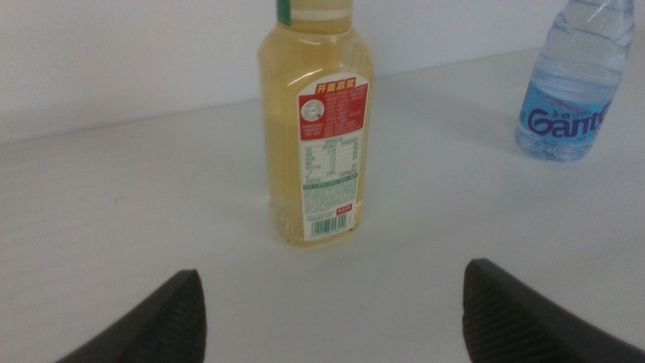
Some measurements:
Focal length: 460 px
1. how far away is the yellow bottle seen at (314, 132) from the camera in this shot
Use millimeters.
256 mm
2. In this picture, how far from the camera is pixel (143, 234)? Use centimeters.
35.0 cm
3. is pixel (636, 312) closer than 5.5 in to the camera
no
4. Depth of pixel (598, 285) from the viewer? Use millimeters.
308 mm
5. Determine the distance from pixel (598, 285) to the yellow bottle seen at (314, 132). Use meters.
0.219 m
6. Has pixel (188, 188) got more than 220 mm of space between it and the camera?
yes
